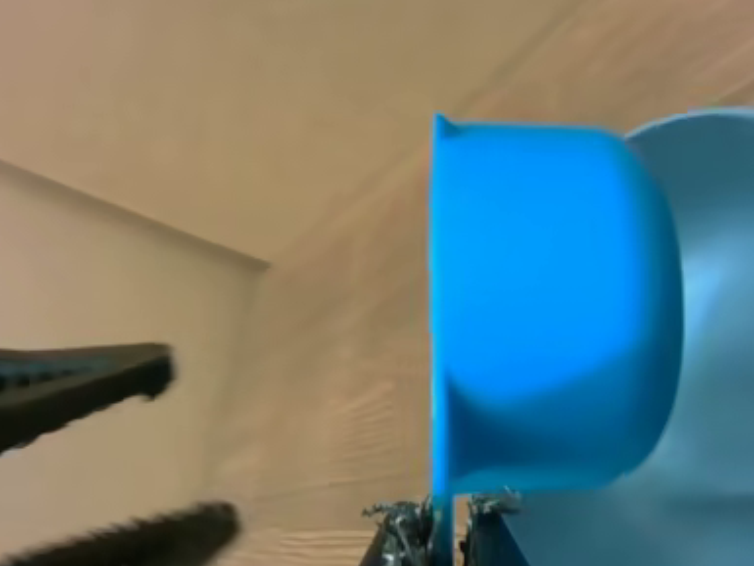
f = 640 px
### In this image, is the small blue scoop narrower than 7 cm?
yes

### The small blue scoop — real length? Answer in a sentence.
It's 5.9 cm long.

